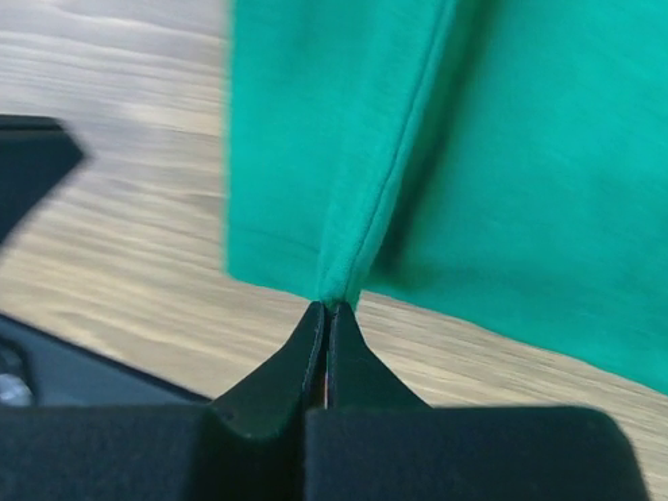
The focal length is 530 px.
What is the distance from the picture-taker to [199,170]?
0.692 ft

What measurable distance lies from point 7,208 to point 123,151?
73 mm

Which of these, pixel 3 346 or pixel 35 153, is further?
pixel 3 346

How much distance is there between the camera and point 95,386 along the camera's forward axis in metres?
0.317

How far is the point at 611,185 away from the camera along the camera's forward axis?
14.1 cm

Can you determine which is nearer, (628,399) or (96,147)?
(628,399)

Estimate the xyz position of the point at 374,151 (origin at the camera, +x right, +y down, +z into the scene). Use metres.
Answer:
(0.013, -0.030, 0.164)

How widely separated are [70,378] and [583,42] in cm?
32.5

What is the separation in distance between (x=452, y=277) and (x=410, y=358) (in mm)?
46

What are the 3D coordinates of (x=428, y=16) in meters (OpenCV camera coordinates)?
(0.026, -0.063, 0.142)

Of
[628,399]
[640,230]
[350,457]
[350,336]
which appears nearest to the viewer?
[350,457]

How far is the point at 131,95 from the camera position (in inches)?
8.26

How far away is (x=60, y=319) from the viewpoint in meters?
0.306

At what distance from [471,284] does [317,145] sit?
68mm

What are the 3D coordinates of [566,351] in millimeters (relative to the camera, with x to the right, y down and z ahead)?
(74, 32, 166)

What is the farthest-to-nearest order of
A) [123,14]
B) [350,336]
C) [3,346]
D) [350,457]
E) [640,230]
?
[3,346], [123,14], [640,230], [350,336], [350,457]

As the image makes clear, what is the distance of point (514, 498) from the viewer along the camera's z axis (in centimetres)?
3.0

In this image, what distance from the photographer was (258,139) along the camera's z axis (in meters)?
0.186

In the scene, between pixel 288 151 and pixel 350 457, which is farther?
pixel 288 151

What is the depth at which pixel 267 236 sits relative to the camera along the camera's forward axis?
0.201 meters

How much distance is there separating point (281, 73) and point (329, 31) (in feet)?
0.073

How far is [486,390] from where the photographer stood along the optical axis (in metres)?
0.193

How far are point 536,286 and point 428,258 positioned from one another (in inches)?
1.36
